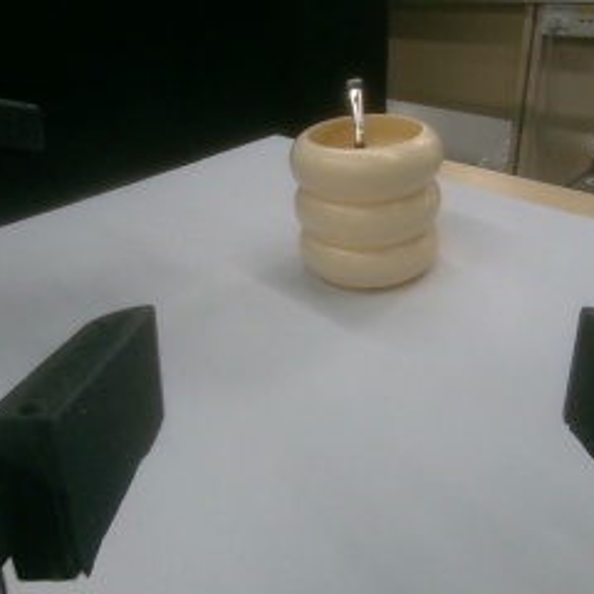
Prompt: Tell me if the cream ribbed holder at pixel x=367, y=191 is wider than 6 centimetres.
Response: Yes

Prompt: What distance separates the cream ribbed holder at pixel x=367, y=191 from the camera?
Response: Approx. 33.4 centimetres

